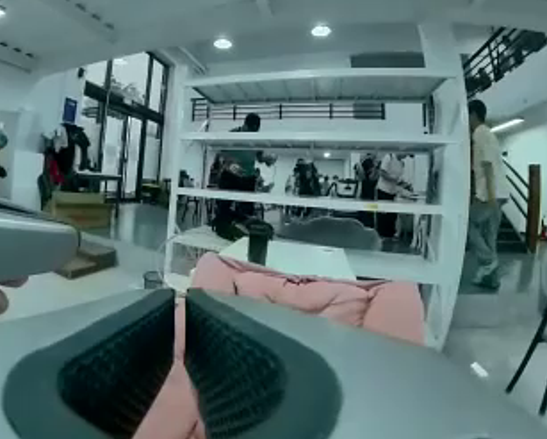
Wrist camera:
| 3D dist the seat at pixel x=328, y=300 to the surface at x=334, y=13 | 256cm |
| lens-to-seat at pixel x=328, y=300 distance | 79cm |
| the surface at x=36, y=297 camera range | 170cm |
